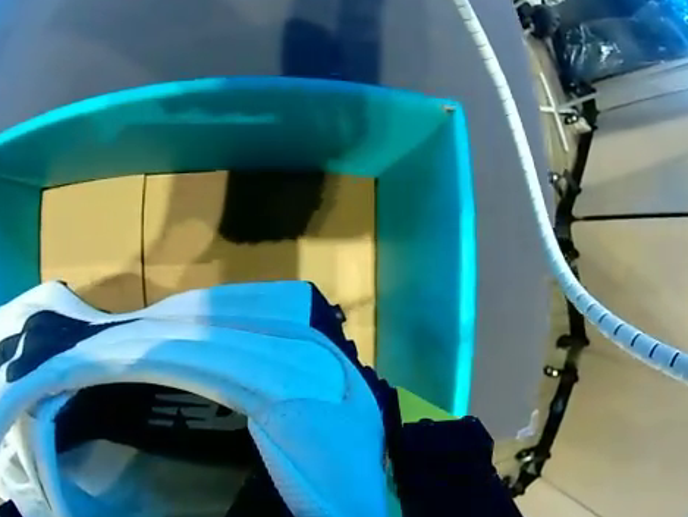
Prompt: Camera-to-point at (348, 47) range in inches? Leave out the unit.
Response: 10.7

Prompt: I want to know how far the open shoebox located at (436, 248) is from the camera. Use inches. Leave out the unit.
Response: 6.6

Prompt: what depth is the point at (518, 68) at
Use inches. Leave out the unit.
Response: 12.4

Prompt: How far back from the lens is the point at (489, 197) in inches? Leave out the unit.
Response: 12.0

